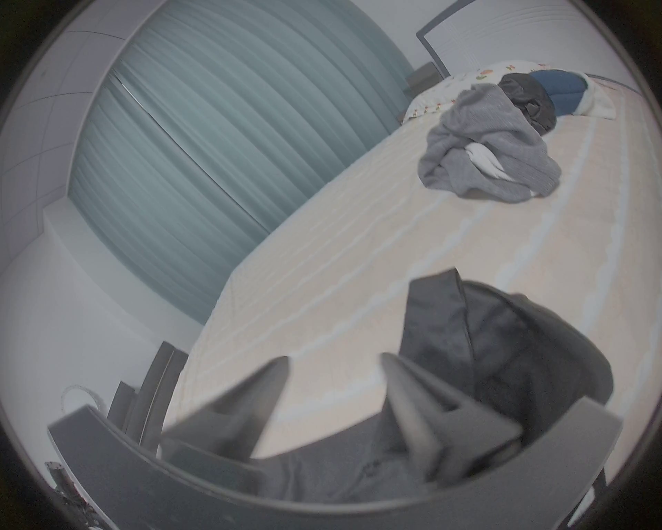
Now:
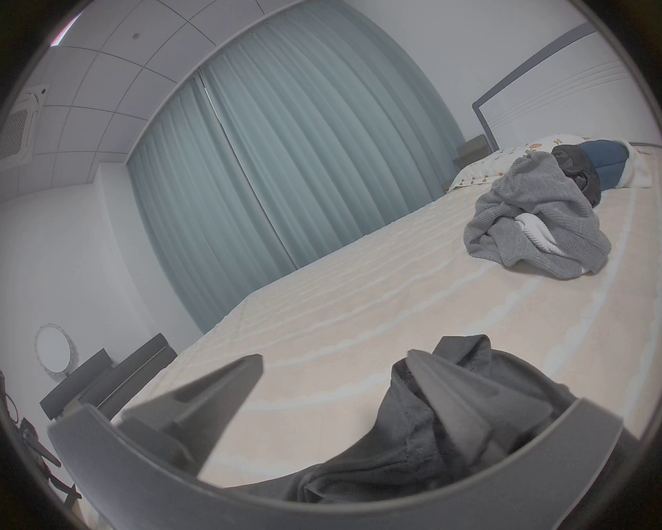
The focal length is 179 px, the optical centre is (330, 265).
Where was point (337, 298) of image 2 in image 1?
[314, 252]
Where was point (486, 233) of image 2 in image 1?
[439, 165]
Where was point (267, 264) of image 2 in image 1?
[240, 238]
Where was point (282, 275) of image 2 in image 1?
[257, 243]
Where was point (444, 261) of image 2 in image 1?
[404, 196]
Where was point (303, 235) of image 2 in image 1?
[267, 199]
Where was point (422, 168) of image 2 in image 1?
[373, 104]
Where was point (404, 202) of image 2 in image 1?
[361, 141]
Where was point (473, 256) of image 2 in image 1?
[429, 188]
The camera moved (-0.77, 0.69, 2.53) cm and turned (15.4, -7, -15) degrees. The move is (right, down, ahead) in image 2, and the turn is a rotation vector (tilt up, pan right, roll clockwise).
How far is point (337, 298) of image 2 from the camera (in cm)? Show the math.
Match in image 1: (314, 252)
Lens distortion: small
Without the rotation = (314, 252) rotated by (-15.4, 7, 15) degrees = (333, 299)
Disparity in x = 333 - 337 = -4 px, too small to triangulate
Depth ≈ 39.0 cm
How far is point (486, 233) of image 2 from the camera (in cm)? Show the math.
Match in image 1: (439, 165)
Lens distortion: too large to triangulate
Depth ≈ 22.9 cm
